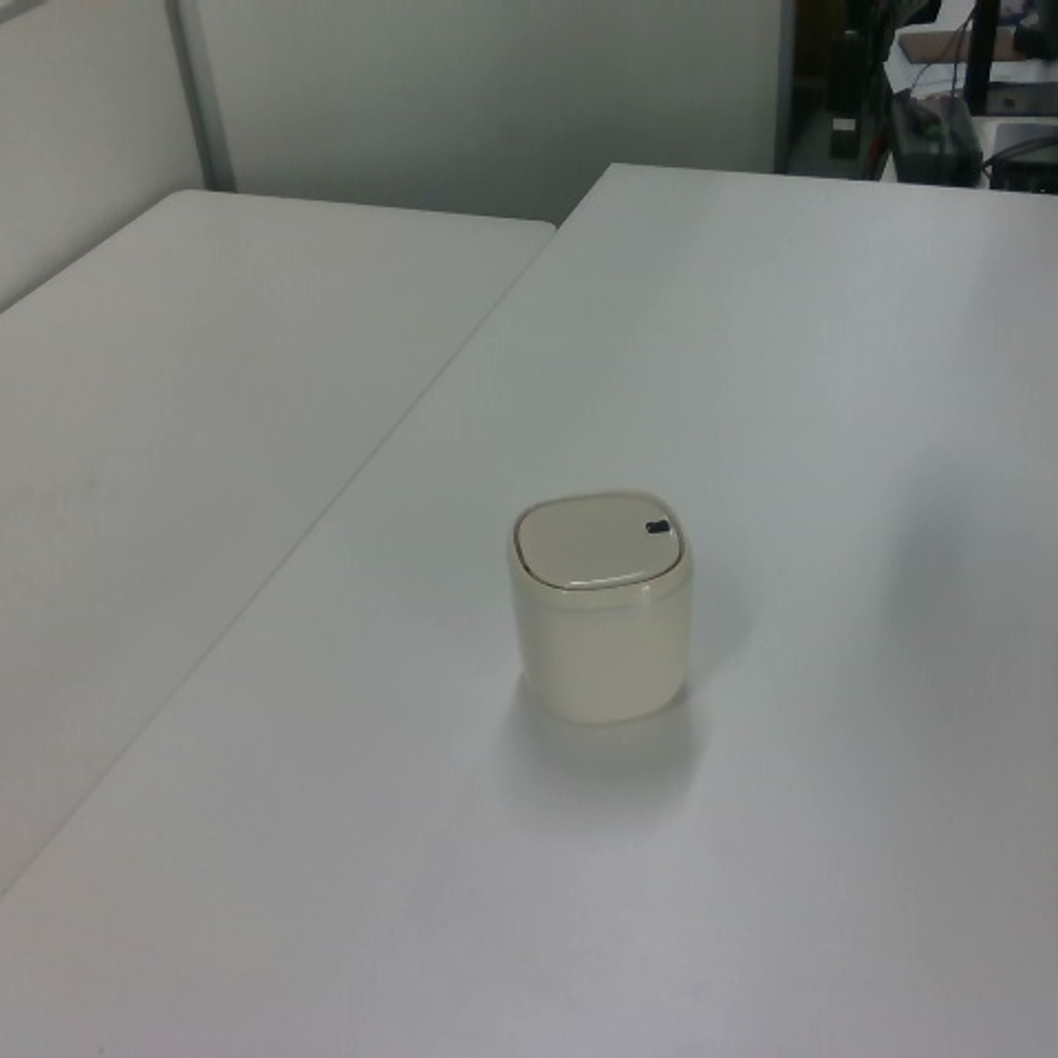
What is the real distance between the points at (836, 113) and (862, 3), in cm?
7.8
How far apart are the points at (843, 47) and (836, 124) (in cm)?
7.0
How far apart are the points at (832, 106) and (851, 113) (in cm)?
1.5
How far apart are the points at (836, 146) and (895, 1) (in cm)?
11.1
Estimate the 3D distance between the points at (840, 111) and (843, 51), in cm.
4.3
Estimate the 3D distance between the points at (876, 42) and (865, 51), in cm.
4.9
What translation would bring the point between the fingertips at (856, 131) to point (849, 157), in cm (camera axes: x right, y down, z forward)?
-1.4, 3.1, -3.6
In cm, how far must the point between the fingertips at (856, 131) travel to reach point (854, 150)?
5.2
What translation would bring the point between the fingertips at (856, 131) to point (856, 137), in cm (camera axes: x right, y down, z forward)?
-1.2, 1.9, -4.8
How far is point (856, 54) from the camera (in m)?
0.976
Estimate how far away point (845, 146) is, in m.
1.040
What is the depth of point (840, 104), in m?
1.002
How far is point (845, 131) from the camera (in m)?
1.030
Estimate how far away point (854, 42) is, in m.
0.973
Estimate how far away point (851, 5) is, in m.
0.987
